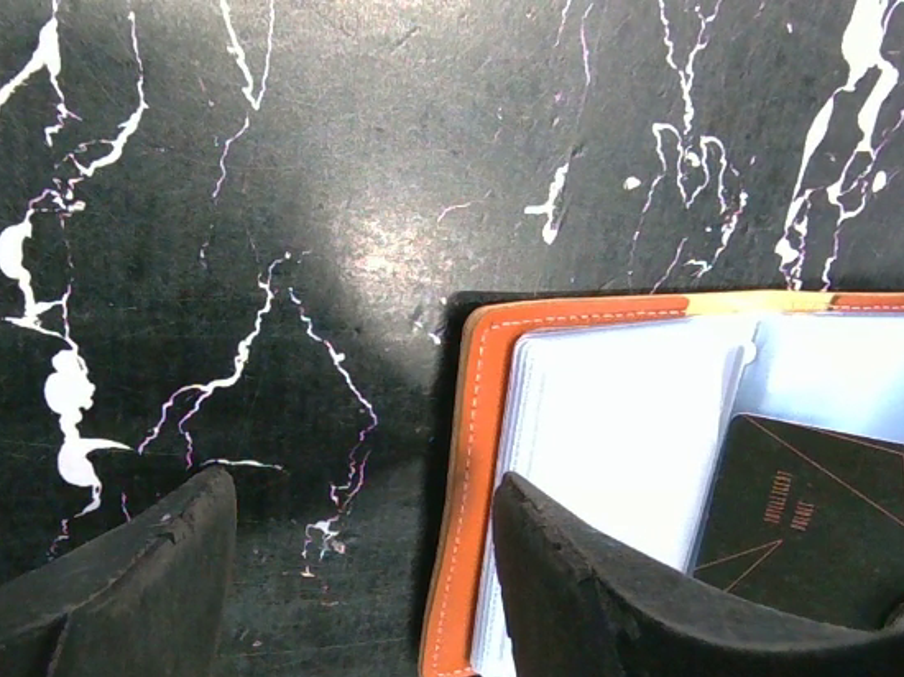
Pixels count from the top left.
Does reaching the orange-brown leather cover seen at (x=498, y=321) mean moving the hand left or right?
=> right
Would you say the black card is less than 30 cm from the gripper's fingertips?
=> Yes.
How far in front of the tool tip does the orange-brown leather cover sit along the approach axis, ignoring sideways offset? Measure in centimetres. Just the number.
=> 2.4
